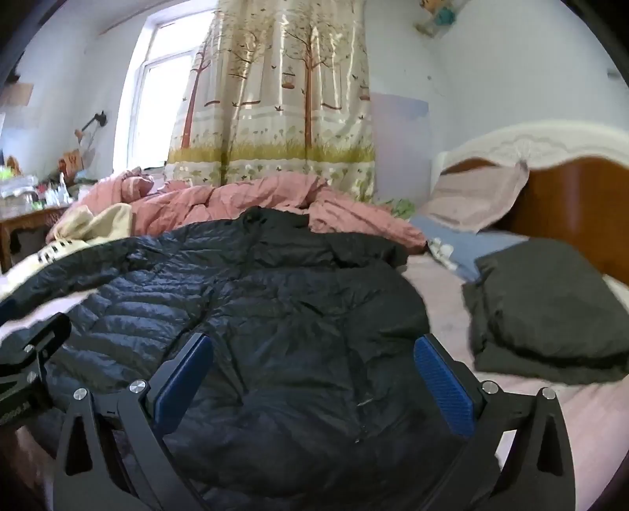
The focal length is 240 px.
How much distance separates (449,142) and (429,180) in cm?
30.1

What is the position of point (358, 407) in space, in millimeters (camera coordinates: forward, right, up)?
(162, 35, -111)

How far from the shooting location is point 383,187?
1346 mm

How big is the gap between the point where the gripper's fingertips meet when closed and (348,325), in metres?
0.139

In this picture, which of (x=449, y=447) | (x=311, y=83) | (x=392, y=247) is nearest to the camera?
(x=449, y=447)

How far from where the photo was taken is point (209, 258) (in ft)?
1.653

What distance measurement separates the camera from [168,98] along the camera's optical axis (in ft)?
4.075

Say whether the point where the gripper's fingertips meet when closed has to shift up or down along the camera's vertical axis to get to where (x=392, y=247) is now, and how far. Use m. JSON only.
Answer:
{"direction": "up", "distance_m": 0.071}

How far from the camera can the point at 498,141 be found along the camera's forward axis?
723 millimetres

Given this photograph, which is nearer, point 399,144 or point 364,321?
point 364,321

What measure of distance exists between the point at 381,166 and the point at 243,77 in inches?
40.51

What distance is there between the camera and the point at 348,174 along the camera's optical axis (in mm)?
1260

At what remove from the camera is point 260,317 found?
0.282m

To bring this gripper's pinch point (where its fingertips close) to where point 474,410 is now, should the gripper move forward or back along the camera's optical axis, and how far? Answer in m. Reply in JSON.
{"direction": "back", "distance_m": 0.075}

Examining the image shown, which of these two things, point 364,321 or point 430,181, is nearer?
point 364,321

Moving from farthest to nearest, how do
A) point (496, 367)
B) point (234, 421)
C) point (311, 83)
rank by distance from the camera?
point (311, 83)
point (496, 367)
point (234, 421)

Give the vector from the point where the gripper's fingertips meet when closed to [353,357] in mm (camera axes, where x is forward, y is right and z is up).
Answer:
(85, 36, -51)

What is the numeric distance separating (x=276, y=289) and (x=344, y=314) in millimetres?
122

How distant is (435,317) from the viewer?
329mm

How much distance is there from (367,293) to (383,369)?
0.106 meters

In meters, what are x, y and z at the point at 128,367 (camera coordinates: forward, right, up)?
(0.171, -0.186, -0.103)

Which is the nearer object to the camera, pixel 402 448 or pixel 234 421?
pixel 402 448

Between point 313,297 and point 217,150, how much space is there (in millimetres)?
1176

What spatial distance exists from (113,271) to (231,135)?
3.498 ft

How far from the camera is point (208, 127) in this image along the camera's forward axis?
3.488 feet

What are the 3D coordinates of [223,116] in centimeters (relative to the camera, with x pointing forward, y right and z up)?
(107.4, -50.0, 81.5)

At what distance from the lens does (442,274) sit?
0.505 meters
